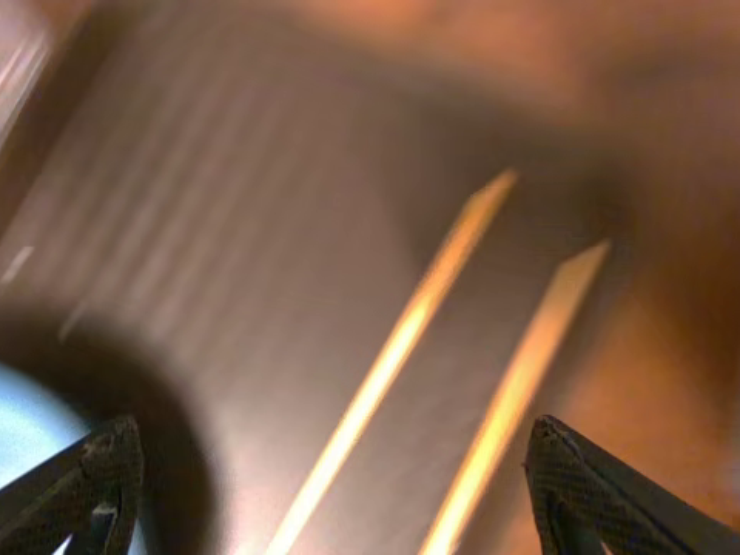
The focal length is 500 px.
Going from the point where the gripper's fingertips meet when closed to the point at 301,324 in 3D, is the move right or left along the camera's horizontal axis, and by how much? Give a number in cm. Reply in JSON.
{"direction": "left", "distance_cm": 2.7}

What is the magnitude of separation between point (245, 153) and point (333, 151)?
0.046m

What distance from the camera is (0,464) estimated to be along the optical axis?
23.5 centimetres

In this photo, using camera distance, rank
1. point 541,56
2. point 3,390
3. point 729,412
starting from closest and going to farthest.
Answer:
1. point 3,390
2. point 729,412
3. point 541,56

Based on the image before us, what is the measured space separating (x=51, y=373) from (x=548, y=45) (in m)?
0.303

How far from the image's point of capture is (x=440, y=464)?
235 mm

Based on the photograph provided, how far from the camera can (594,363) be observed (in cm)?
24.1

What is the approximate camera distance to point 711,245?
0.808ft

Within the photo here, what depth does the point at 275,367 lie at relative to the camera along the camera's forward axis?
0.242m

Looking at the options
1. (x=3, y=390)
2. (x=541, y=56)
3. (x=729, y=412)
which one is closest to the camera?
(x=3, y=390)

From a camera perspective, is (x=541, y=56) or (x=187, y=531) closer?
(x=187, y=531)

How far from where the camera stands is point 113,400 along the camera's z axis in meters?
0.240

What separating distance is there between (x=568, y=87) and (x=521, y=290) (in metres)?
0.106

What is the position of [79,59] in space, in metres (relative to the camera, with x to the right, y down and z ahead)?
(-0.159, -0.120, 0.260)

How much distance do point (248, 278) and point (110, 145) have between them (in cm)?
10.6

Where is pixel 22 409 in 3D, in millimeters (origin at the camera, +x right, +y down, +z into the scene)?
(-166, 63, 225)

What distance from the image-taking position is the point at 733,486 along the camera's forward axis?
0.767ft

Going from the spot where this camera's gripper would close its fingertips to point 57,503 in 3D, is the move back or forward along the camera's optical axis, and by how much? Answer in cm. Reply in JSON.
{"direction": "back", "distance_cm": 3.2}

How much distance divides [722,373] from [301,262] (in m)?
0.202

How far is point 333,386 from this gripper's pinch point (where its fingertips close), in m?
0.147

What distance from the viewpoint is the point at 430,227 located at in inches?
9.80

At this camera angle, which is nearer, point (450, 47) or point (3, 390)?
point (3, 390)

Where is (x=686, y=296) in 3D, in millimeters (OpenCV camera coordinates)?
(147, 9, 244)

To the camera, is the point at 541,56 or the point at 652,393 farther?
the point at 541,56

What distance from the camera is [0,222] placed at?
0.827 ft

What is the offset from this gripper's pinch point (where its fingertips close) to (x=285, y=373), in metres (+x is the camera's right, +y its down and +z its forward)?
(-0.034, 0.012, 0.147)

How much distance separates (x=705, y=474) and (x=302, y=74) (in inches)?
10.62
